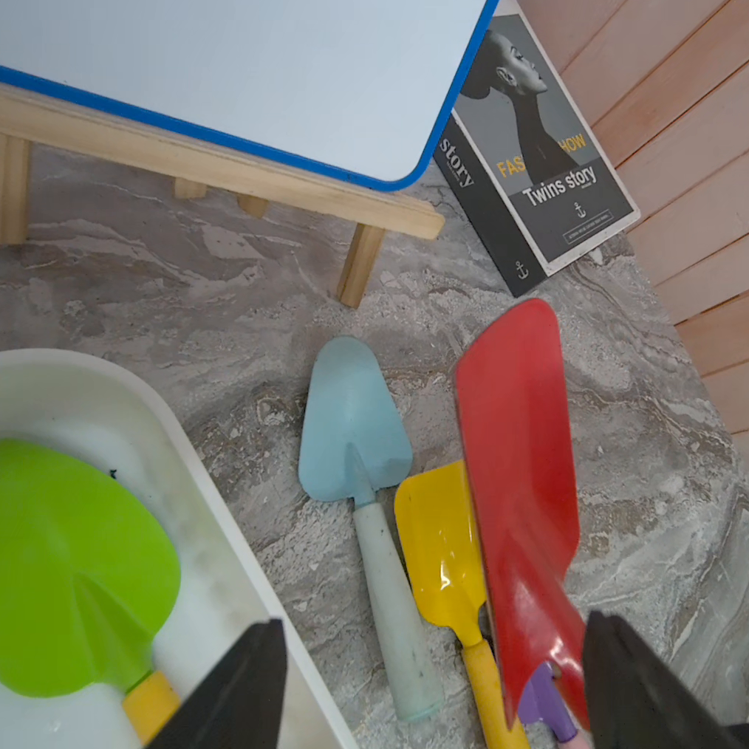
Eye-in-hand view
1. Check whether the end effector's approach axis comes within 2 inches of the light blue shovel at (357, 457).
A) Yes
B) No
B)
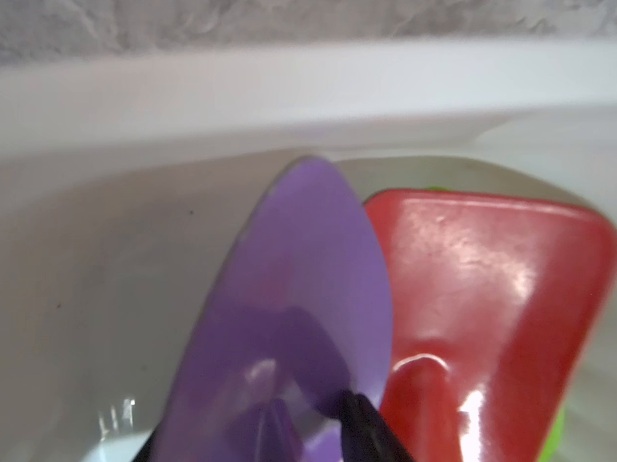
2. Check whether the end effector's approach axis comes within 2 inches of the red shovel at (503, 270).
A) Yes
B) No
B)
